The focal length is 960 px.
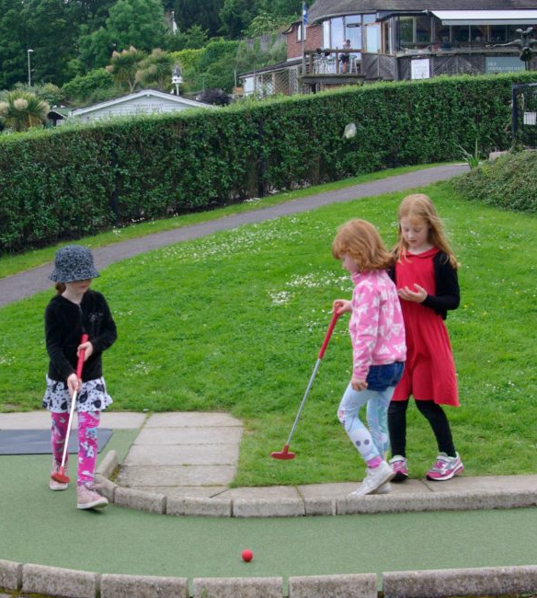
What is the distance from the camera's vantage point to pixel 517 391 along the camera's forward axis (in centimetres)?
790

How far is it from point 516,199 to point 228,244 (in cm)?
529

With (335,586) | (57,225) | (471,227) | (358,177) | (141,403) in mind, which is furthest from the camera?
(358,177)

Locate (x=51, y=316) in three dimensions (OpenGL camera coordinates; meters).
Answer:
(-1.33, -0.10, -5.86)

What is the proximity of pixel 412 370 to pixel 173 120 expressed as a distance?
1580 centimetres

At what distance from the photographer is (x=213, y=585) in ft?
14.4

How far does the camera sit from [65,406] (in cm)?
600

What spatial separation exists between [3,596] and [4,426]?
3.37 metres

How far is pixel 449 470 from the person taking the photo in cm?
607

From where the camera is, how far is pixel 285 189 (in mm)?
24182

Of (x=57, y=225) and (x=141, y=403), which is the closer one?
(x=141, y=403)

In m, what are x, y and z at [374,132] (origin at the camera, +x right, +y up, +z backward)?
(2.85, 4.48, -25.58)

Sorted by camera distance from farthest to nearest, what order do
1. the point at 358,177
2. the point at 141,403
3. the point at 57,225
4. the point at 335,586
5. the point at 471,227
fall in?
the point at 358,177
the point at 57,225
the point at 471,227
the point at 141,403
the point at 335,586

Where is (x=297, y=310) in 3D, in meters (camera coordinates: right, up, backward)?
(0.33, -0.13, -10.75)

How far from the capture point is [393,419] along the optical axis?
6.21 meters

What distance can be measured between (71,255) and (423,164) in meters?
22.1

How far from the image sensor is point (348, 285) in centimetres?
1139

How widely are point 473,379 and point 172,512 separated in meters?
3.63

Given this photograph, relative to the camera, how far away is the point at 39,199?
727 inches

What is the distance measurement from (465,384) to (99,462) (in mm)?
3272

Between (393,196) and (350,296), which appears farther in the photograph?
(393,196)

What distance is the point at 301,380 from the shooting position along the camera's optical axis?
855 centimetres

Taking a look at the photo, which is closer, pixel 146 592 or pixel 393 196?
pixel 146 592
